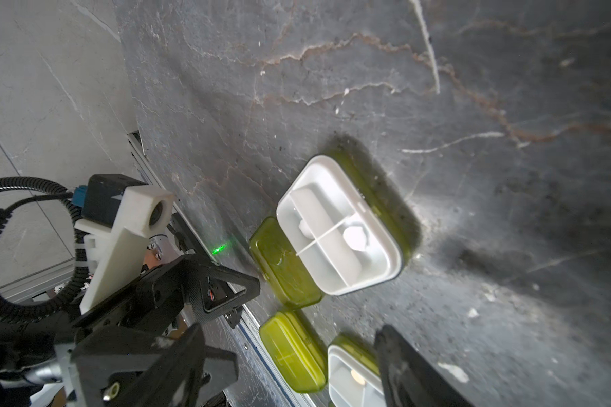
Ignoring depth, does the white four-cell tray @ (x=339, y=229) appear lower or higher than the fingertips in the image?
Higher
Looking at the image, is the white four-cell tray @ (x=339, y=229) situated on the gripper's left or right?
Right
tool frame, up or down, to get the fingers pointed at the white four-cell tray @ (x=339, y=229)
Up
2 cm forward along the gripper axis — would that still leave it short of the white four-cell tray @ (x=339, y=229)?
Yes
